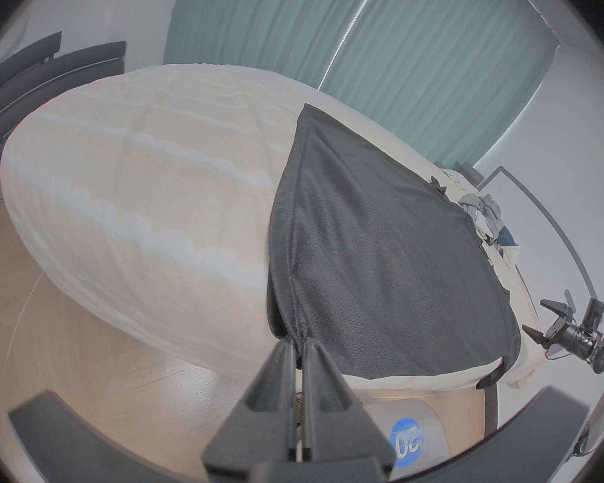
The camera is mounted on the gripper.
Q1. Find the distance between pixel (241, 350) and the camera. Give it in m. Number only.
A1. 0.104

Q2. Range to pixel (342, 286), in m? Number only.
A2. 0.114

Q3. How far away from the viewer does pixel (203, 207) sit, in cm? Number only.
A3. 10.6

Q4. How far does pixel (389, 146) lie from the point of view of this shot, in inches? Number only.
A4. 21.9

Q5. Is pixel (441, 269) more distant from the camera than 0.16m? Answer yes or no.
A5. yes

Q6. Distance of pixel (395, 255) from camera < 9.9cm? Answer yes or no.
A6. no

